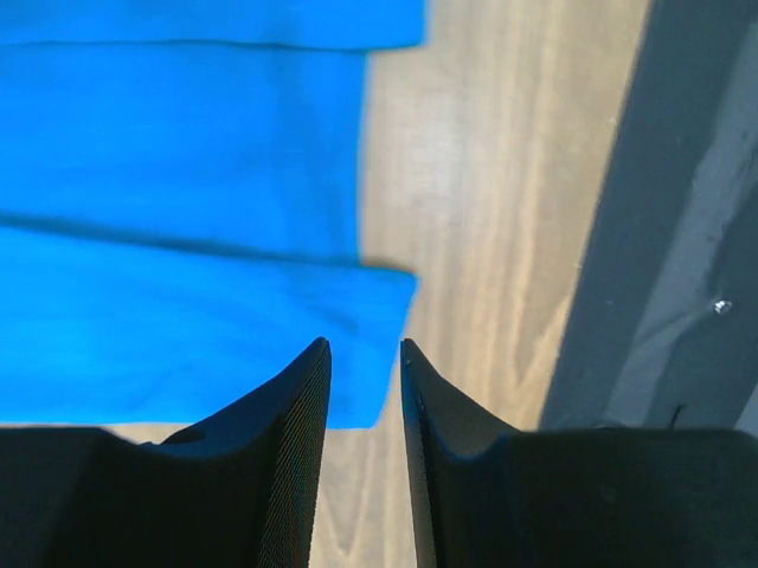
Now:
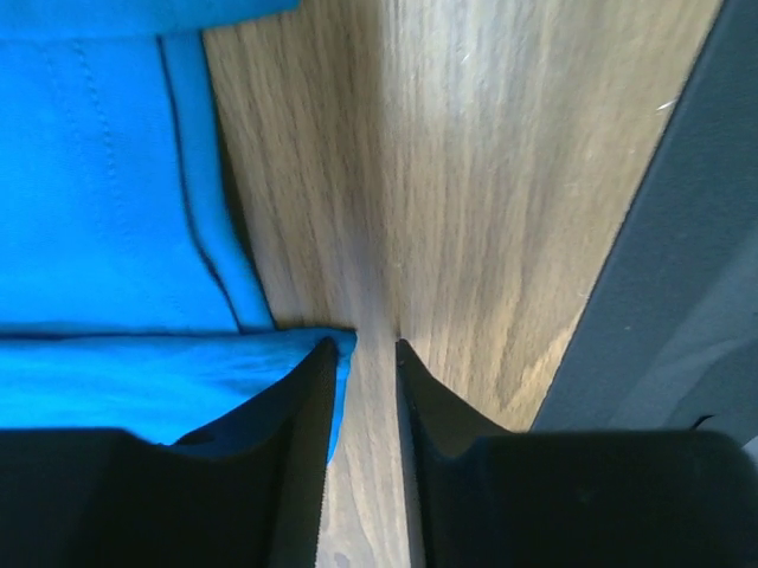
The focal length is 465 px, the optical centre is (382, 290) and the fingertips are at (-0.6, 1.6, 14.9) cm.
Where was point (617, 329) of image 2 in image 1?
[603, 303]
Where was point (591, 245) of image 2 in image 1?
[579, 218]
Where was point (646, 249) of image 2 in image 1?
[615, 229]
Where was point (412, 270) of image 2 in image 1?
[460, 229]
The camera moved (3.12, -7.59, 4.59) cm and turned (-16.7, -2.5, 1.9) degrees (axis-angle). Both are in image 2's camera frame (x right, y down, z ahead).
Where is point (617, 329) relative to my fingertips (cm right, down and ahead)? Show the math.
In image 1: (603, 303)
Lens distortion: small
Without the rotation = (603, 303) rotated by (16.7, 2.5, -1.9) degrees = (636, 155)
Parallax in y = 155 - 329 = -174 px
Pixels from centre = 155 - 290 = -135 px
Depth = (focal length × move down - pixels from centre × move ahead) / parallax = (465 × (-7.59) - (-135) × 4.59) / (-174) = (-3529.35 - (-619.65)) / (-174) = -2909.7 / (-174) = 16.7 cm
Right of the camera = (x - centre x) × depth / focal length = (617 - 382) × 16.7 / 465 = 8.4 cm
Down from the camera = (y - centre y) × depth / focal length = (329 - 290) × 16.7 / 465 = 1.4 cm
From the fingertips = (right, down, depth) - fingertips = (8.4, 1.4, 16.7) - (-0.6, 1.6, 14.9) = (9.0, -0.2, 1.8) cm
Would closing now pinch that exact spot? no
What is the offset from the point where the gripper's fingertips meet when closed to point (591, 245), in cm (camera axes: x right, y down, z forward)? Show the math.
In image 1: (579, 218)
Lens distortion: small
Without the rotation = (579, 218) rotated by (16.7, 2.5, -1.9) degrees = (619, 57)
Parallax in y = 57 - 245 = -188 px
Pixels from centre = 57 - 290 = -233 px
Depth = (focal length × move down - pixels from centre × move ahead) / parallax = (465 × (-7.59) - (-233) × 4.59) / (-188) = (-3529.35 - (-1069.47)) / (-188) = -2459.88 / (-188) = 13.1 cm
Right of the camera = (x - centre x) × depth / focal length = (591 - 382) × 13.1 / 465 = 5.9 cm
Down from the camera = (y - centre y) × depth / focal length = (245 - 290) × 13.1 / 465 = -1.3 cm
From the fingertips = (right, down, depth) - fingertips = (5.9, -1.3, 13.1) - (-0.6, 1.6, 14.9) = (6.5, -2.9, -1.8) cm
Would closing now pinch that exact spot? no
